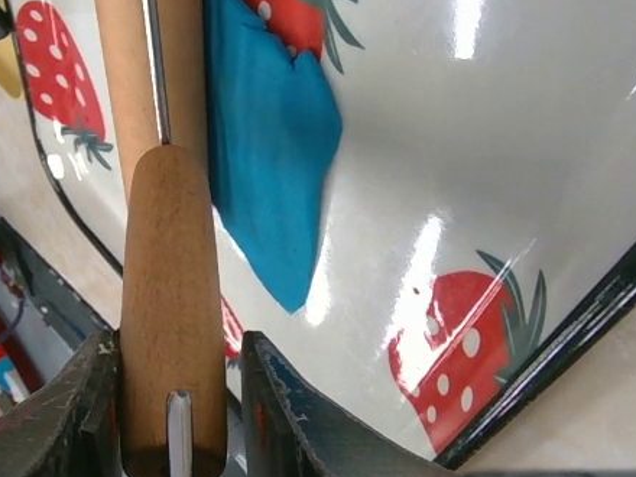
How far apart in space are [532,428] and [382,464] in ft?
0.38

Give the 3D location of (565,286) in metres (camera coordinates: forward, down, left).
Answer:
(0.148, 0.011, -0.053)

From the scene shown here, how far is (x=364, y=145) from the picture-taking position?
0.17 meters

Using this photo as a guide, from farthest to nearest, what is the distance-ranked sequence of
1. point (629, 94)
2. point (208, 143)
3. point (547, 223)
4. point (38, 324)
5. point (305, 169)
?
point (38, 324) → point (208, 143) → point (305, 169) → point (547, 223) → point (629, 94)

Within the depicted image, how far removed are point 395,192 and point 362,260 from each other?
0.102 feet

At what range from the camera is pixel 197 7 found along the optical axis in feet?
0.56

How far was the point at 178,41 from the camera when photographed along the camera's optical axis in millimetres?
170

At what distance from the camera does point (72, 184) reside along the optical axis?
0.36m

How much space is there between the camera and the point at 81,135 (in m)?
0.32

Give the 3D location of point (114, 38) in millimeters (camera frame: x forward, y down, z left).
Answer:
(166, -55, 56)

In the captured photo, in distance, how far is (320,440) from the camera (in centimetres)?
8.3

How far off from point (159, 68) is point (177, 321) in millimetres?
77

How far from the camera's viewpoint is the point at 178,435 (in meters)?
0.10

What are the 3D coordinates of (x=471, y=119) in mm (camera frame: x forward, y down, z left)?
(144, -26, -32)

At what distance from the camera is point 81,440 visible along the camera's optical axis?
90mm

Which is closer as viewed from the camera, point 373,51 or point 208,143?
point 373,51

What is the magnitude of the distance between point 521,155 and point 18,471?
0.12m

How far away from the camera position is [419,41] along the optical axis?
0.14m

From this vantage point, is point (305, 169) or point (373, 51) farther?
point (305, 169)

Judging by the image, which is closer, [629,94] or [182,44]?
[629,94]

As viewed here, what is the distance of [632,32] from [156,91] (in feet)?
0.37

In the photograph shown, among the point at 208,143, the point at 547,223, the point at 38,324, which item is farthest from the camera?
the point at 38,324

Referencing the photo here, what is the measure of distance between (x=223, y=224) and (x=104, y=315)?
0.879 feet
